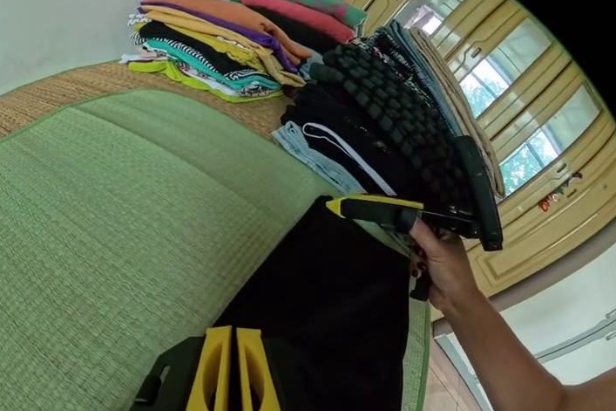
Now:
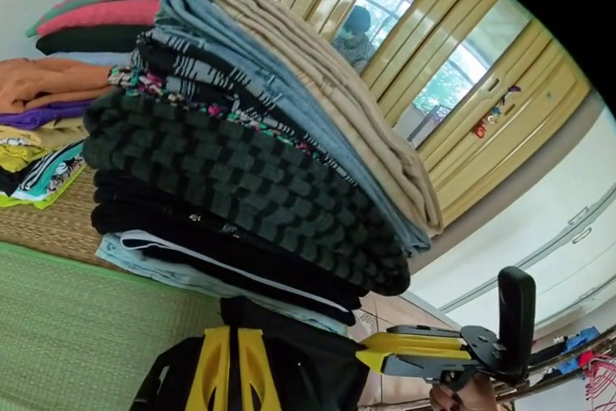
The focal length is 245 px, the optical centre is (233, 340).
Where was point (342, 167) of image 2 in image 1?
[452, 130]
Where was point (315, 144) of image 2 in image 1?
[441, 112]
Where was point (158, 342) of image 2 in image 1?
[309, 191]
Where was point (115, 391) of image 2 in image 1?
[273, 194]
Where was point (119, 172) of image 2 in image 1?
[334, 85]
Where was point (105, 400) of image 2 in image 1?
[264, 195]
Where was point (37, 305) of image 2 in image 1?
[219, 132]
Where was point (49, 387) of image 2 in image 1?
[216, 167]
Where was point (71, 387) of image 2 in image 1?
[237, 175]
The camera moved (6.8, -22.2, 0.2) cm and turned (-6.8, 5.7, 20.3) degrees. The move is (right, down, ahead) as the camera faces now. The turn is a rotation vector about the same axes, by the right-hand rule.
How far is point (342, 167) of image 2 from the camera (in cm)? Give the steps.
Same point in image 1: (452, 130)
Lens distortion: too large to triangulate
Estimated depth: about 13.0 cm
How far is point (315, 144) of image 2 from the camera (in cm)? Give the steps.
Same point in image 1: (441, 112)
Lens distortion: too large to triangulate
Estimated depth: about 11.8 cm
